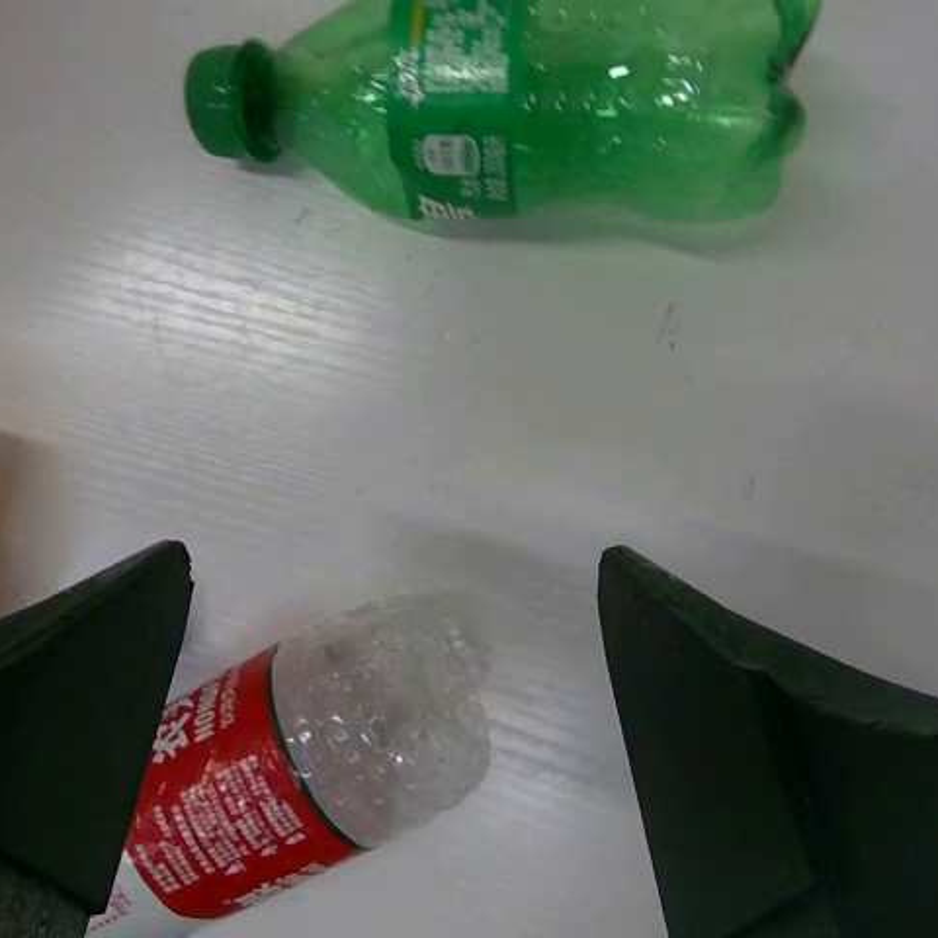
1. When swapping the cap located at (231,79) and the green plastic bottle located at (438,108), which object travels toward the right of the frame: the green plastic bottle located at (438,108) or the cap located at (231,79)?
The cap
2. Starting your eye at the green plastic bottle located at (438,108) in the image and moving it to the cap located at (231,79), does your gaze move left or right?
Left
